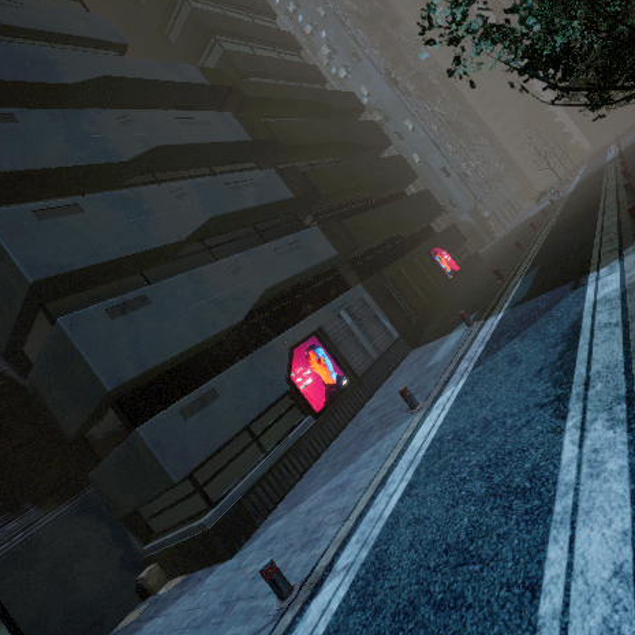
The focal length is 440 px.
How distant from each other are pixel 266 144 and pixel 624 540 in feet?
63.1

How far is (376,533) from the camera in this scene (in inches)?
249

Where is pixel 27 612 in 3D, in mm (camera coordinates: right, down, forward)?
(-6500, 6645, 10818)

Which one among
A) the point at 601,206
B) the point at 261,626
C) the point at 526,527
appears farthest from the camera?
the point at 601,206

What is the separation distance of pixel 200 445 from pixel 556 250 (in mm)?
13856

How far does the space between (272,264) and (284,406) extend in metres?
4.99

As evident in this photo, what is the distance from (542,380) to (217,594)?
7028 mm

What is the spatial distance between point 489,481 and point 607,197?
18.7 metres

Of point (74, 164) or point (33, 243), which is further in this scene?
point (74, 164)

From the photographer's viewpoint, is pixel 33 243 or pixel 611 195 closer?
pixel 33 243

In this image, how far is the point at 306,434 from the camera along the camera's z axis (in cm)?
1260

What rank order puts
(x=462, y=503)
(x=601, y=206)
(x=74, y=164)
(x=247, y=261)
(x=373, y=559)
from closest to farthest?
(x=462, y=503)
(x=373, y=559)
(x=74, y=164)
(x=247, y=261)
(x=601, y=206)

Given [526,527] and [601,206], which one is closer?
[526,527]

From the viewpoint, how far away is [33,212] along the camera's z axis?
438 inches

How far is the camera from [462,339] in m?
13.2

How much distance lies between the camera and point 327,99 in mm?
26312

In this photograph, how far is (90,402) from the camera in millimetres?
10877

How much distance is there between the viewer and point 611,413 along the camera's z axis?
15.8 ft

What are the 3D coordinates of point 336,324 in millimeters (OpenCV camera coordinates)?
(736, 204, 15692)

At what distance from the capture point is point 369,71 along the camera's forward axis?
4357 centimetres

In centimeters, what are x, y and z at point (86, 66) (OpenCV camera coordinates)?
(-749, -826, 1457)

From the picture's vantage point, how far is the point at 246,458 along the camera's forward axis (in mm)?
11637

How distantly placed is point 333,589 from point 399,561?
1.10 metres
